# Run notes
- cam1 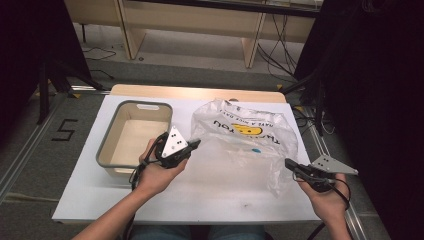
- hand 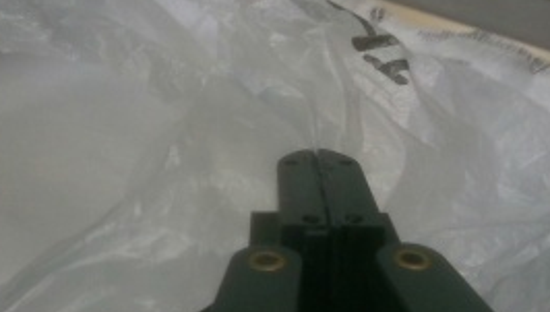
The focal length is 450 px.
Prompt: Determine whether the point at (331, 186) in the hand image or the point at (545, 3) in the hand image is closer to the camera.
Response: The point at (331, 186) in the hand image

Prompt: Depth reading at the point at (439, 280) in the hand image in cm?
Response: ~6.6 cm

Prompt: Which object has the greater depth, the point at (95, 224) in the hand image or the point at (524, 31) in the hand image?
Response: The point at (524, 31) in the hand image

